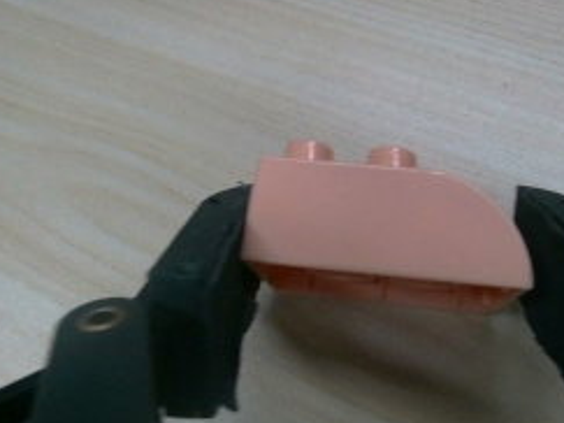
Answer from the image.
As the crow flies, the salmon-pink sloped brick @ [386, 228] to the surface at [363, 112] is 6 centimeters.
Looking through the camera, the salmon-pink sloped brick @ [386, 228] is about 8 centimeters away.
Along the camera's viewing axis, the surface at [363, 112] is 13 centimeters out.
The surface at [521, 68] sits 12 centimeters from the camera.
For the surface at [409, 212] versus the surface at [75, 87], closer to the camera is the surface at [409, 212].
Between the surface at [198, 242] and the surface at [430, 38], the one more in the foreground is the surface at [198, 242].
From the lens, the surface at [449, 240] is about 8 centimeters away.
